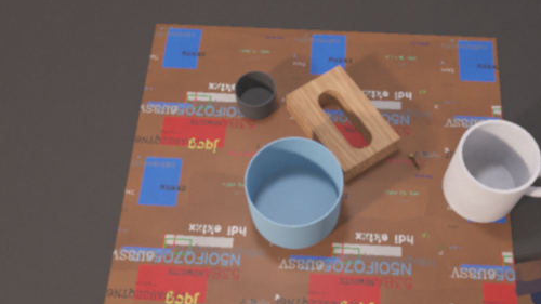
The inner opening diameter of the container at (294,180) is 3.7 inches.
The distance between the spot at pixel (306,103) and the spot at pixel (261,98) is 2.4 inches.
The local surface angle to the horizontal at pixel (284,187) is 0°.
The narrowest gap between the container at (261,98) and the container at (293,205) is 2.6 inches.
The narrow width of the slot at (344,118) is 1.1 inches.
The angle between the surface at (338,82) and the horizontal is 0°.
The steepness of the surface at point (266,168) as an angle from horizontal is 89°.
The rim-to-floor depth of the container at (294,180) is 2.6 inches.
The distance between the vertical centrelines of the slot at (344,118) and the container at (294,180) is 4.2 inches.
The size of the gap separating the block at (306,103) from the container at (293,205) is 0.4 inches.
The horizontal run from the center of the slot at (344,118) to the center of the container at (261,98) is 4.1 inches.
